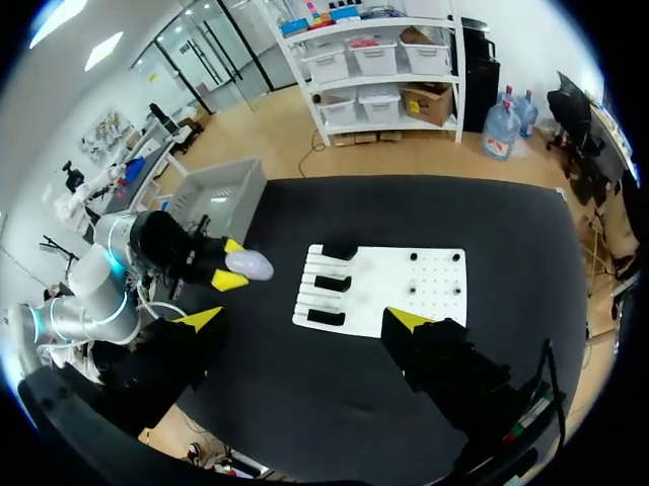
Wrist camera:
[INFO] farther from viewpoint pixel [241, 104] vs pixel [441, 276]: pixel [241, 104]
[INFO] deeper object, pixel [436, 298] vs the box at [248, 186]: the box at [248, 186]
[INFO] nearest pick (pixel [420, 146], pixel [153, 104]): pixel [420, 146]
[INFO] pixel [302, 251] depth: 431 millimetres
